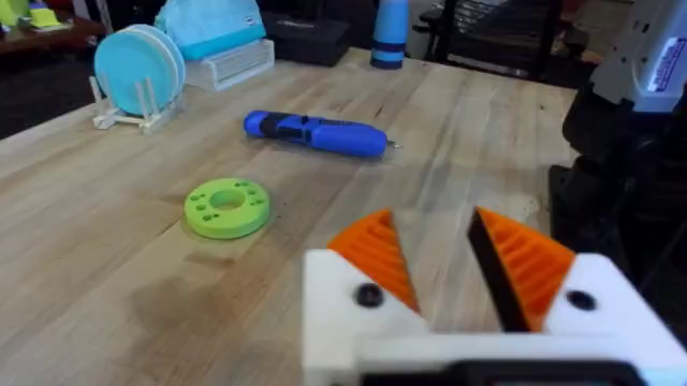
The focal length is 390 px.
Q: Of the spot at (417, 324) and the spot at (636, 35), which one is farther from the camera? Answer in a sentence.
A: In this photo, of the spot at (636, 35) and the spot at (417, 324), the more distant one is the spot at (636, 35).
